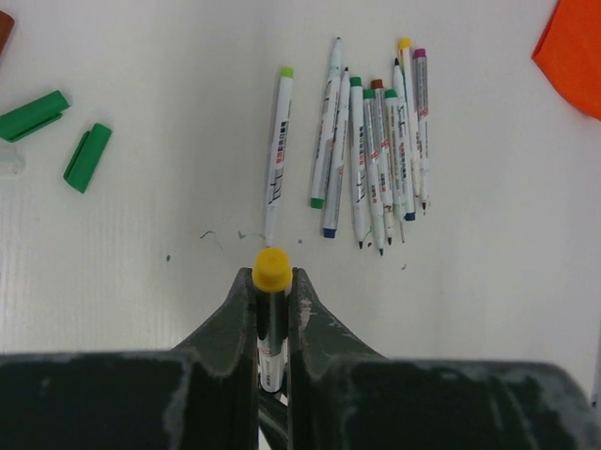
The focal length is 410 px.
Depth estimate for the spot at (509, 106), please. 16.0 in
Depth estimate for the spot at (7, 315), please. 8.9 in
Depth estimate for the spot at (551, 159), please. 17.6 in
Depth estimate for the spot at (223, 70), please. 10.7 in
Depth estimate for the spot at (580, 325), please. 19.8 in
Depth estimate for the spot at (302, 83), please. 11.9 in
